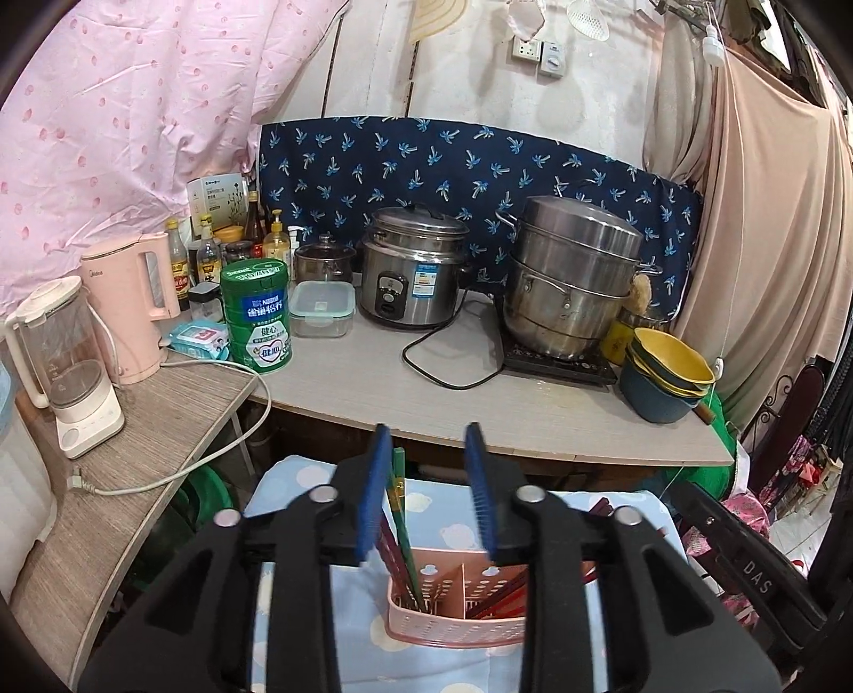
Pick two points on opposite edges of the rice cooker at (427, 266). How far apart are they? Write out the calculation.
Actual size ≈ 24.8 cm
Edges: (363, 263), (470, 269)
Apparent size = √((470 − 363)² + (269 − 263)²) = 107 px
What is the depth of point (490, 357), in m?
0.734
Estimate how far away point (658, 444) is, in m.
0.535
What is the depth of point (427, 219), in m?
0.688
